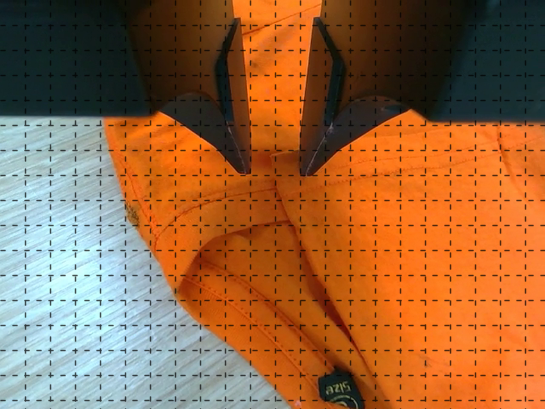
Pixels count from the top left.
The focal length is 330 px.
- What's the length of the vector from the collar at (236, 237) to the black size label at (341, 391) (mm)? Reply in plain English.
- roughly 74 millimetres
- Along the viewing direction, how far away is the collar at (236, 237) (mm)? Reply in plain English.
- Somewhere near 143 millimetres.
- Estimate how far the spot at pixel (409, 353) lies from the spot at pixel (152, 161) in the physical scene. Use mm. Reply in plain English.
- They're about 138 millimetres apart.
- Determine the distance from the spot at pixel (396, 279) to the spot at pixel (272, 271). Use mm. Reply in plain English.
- The distance is about 57 millimetres.
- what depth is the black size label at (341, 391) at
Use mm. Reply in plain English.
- It's 128 millimetres away.
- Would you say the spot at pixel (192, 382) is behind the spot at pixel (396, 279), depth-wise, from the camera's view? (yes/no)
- No
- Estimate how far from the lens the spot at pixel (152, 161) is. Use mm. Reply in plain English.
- Somewhere near 150 millimetres.
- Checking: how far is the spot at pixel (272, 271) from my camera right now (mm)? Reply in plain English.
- About 141 millimetres from the camera.
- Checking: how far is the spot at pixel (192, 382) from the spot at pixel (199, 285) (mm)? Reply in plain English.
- Approximately 36 millimetres.
